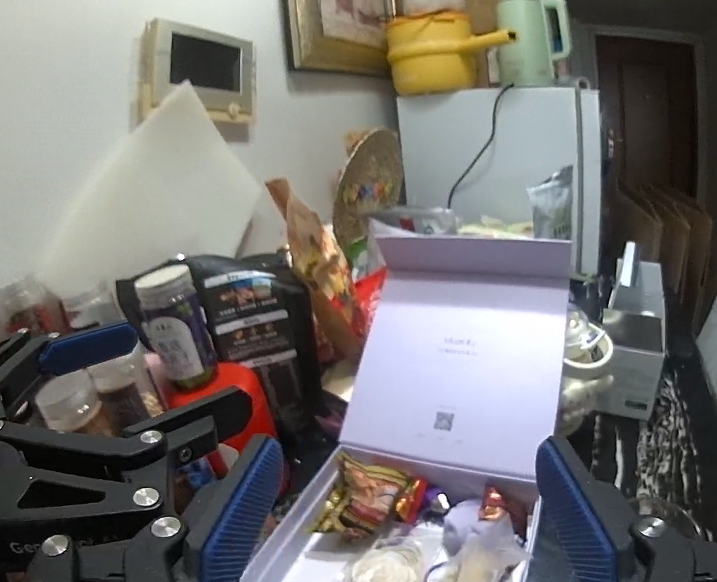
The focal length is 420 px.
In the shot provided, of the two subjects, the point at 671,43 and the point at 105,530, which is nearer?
the point at 105,530

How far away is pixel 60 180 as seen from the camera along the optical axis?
0.411 metres

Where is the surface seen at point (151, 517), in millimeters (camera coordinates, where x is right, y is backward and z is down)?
(-53, -84, 53)

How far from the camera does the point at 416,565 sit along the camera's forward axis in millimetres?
323

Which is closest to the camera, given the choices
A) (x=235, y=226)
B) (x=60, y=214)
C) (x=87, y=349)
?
(x=87, y=349)

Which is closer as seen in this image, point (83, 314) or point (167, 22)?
point (83, 314)

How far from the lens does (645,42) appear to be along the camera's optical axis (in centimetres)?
249.9

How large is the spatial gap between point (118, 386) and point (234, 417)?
0.802ft

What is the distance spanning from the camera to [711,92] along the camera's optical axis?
7.293 ft

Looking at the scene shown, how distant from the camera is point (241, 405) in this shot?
0.484ft

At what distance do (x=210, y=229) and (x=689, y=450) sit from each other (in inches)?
28.52

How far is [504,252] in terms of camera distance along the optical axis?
440mm

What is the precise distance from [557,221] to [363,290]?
1.102 ft

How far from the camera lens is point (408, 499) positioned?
1.255ft

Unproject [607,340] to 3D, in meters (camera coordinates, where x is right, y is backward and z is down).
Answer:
(0.283, -0.421, 0.053)

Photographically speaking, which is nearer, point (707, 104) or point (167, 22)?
point (167, 22)

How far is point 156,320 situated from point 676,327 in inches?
33.02

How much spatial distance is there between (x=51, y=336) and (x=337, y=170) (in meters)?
0.843

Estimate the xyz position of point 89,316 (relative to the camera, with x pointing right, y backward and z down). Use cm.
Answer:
(-27.8, -37.1, 2.0)

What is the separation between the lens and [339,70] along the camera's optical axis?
2.867ft

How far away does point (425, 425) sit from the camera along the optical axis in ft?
1.346

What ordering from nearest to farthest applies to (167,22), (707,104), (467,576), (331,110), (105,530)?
(105,530) → (467,576) → (167,22) → (331,110) → (707,104)

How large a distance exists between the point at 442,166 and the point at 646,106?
10.009 feet
